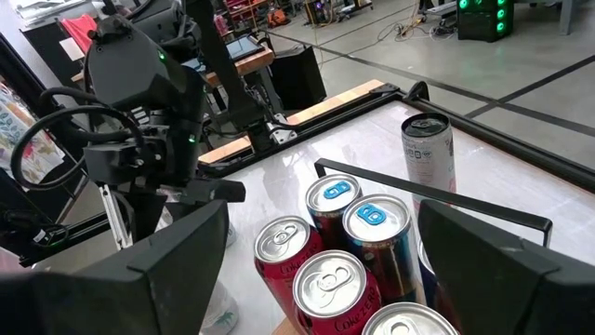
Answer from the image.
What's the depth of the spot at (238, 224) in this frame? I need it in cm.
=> 57.9 cm.
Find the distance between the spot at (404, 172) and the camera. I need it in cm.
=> 53.9 cm.
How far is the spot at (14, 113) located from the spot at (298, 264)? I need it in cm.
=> 375.1 cm.
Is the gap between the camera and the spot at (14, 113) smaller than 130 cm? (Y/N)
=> N.
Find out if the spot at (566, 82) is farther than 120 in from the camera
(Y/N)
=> N.
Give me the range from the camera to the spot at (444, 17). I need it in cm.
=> 378.2 cm.
